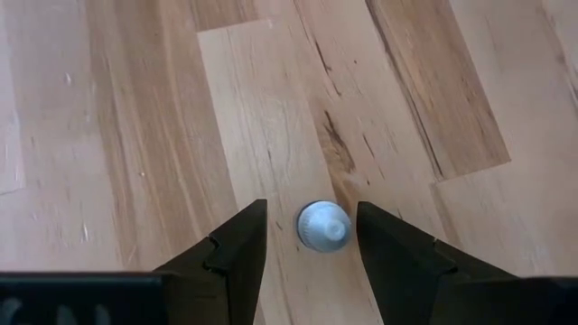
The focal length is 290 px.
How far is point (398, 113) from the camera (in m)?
0.142
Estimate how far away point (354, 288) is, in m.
0.128
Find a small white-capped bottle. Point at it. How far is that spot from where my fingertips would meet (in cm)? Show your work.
Where the fingertips would meet: at (318, 216), depth ≈ 11.0 cm
Small white-capped bottle: at (324, 227), depth ≈ 9.9 cm
Ahead = object depth - fingertip depth = 9.9 - 11.0 = -1.1 cm
Right of the fingertips ≈ 0.1 cm
Down from the fingertips ≈ 0.2 cm
Distance = √(ahead² + right² + down²) = √((-1.1)² + 0.1² + 0.2²) = 1.1 cm
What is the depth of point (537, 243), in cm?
13.5
